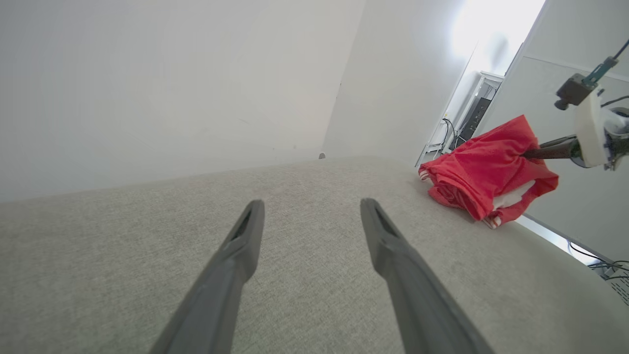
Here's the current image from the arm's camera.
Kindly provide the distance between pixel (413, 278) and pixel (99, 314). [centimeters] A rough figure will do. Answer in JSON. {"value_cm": 16}
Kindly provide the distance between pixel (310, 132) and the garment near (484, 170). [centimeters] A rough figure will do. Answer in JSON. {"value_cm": 38}
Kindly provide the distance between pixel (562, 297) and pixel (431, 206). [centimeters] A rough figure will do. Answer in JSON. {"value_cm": 16}
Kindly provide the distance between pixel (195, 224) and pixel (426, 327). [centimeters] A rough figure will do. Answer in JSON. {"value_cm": 19}
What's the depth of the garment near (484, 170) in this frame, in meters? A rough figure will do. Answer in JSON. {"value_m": 0.38}
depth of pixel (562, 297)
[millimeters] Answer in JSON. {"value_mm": 241}
